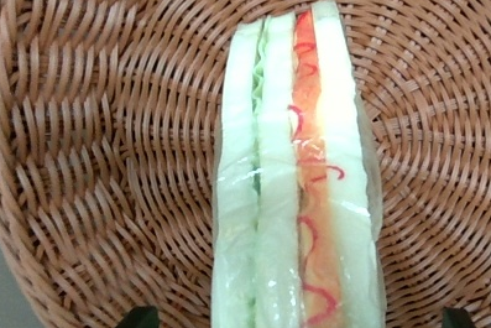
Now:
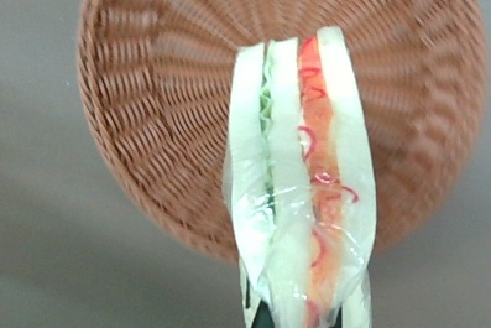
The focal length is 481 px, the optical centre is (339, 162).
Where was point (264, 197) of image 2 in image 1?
moved
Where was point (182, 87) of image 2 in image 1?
[162, 131]
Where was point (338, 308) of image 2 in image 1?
moved
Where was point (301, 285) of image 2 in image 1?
moved
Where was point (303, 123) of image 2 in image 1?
moved
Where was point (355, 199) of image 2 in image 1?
moved
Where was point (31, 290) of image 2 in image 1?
out of view
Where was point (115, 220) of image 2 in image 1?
out of view
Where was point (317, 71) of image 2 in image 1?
moved
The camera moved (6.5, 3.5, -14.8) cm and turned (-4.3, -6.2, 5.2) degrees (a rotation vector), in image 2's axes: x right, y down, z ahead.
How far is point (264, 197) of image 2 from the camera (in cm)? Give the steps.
Match in image 1: it moved, so can't triangulate
Depth ~ 16.1 cm
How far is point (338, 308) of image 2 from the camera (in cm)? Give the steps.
Match in image 1: it moved, so can't triangulate
Depth ~ 14.3 cm
